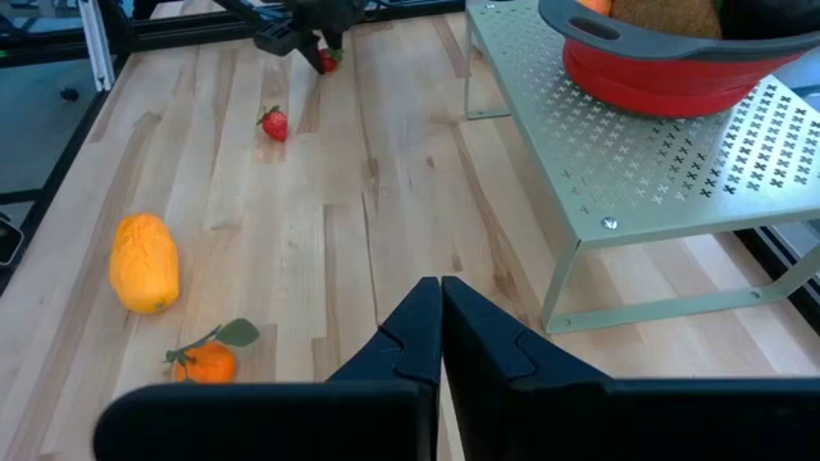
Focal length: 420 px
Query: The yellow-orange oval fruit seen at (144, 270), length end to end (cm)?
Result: approx. 9.5 cm
